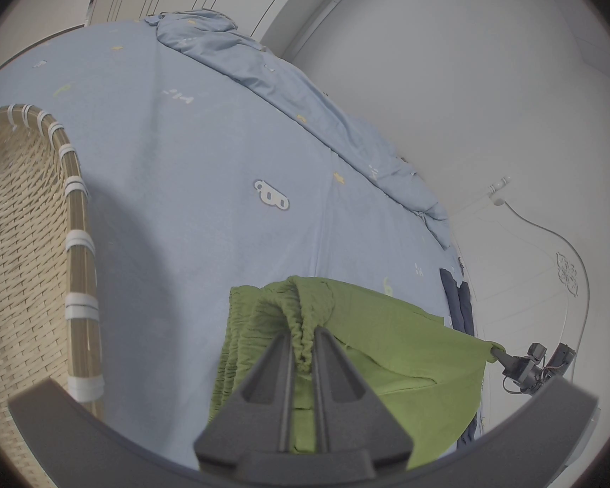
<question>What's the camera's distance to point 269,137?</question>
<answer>27.4 cm from the camera.</answer>
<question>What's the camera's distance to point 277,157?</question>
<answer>25.8 cm from the camera.</answer>
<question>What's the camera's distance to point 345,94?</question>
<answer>106.3 cm from the camera.</answer>
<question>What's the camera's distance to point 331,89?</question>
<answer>105.3 cm from the camera.</answer>
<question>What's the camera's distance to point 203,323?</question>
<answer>11.6 cm from the camera.</answer>
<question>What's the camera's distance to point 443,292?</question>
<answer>49.2 cm from the camera.</answer>
